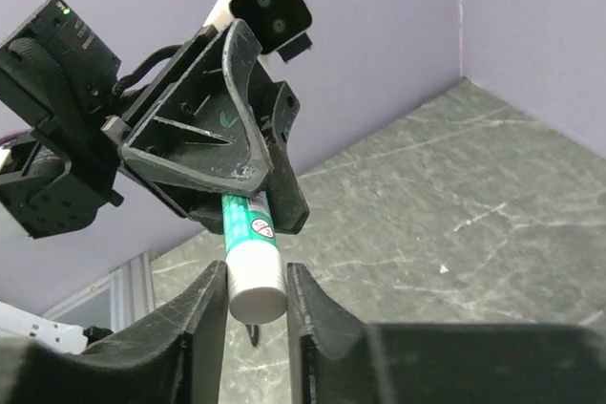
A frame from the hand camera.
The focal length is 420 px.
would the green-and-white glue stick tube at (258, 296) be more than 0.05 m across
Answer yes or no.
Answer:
No
